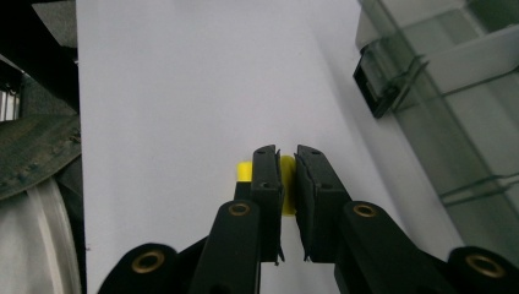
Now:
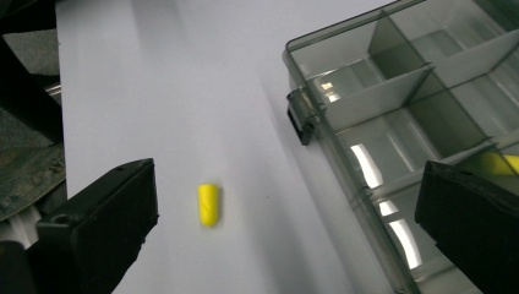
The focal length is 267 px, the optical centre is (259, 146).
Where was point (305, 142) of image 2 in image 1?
[378, 114]
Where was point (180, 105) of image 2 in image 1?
[215, 65]
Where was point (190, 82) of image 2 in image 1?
[227, 38]
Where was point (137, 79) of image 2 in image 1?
[164, 33]
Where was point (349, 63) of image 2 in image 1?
[436, 14]
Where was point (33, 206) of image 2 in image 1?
[52, 178]
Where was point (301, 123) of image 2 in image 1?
[383, 85]
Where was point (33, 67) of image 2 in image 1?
[61, 39]
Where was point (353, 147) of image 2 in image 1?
hidden
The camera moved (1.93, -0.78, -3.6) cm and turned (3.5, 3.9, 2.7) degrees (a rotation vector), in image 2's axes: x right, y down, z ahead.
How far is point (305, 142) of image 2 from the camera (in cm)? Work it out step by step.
Same point in image 1: (378, 114)
Lens distortion: small
Corrected for the turn = (378, 114) rotated by (-3.5, -3.9, -2.7) degrees = (355, 126)
Disparity in x = 355 - 305 = 50 px
Pixels from centre = 355 - 259 = 96 px
Depth = (focal length * move right - pixels from centre * move ahead) / disparity = (267 * 1.93 - 96 * (-3.6)) / 50 = (515.31 - (-345.6)) / 50 = 860.91 / 50 = 17.2 cm
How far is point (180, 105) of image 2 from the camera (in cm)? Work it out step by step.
Same point in image 1: (215, 65)
Lens distortion: small
Corrected for the turn = (215, 65) rotated by (-3.5, -3.9, -2.7) degrees = (194, 84)
Disparity in y = 84 - 105 = -21 px
Pixels from centre = 84 - 146 = -62 px
Depth = (focal length * move down - pixels from centre * move ahead) / disparity = (267 * (-0.78) - (-62) * (-3.6)) / (-21) = (-208.26 - 223.2) / (-21) = -431.46 / (-21) = 20.5 cm
